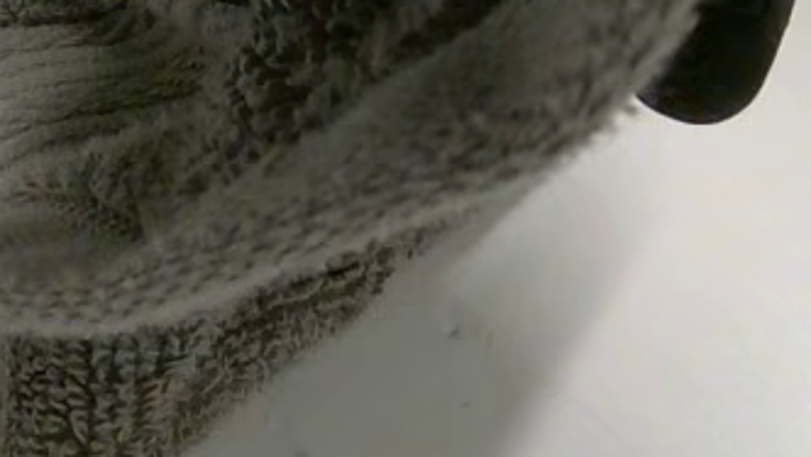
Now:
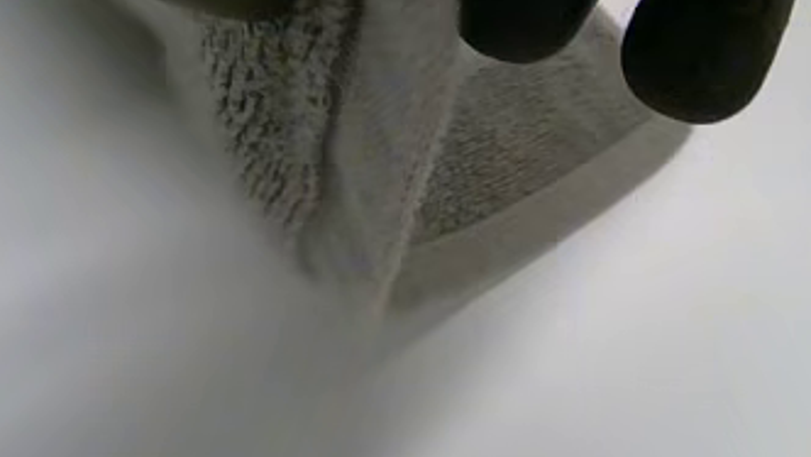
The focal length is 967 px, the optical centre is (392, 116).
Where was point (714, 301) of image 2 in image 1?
out of view
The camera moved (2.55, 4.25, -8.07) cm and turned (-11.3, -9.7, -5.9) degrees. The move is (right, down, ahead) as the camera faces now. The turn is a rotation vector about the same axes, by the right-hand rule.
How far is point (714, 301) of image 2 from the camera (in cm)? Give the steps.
In image 1: out of view, so can't triangulate
Depth ≈ 37.6 cm
